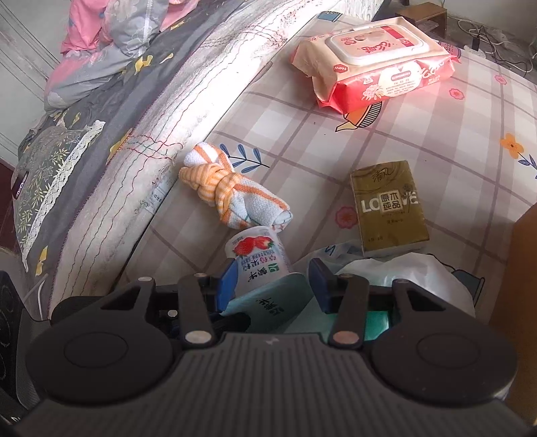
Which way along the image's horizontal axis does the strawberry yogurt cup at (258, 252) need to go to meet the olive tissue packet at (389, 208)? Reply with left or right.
Right
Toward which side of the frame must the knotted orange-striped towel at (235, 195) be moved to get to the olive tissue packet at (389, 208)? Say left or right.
Right
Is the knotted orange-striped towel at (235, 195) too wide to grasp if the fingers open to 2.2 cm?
Yes
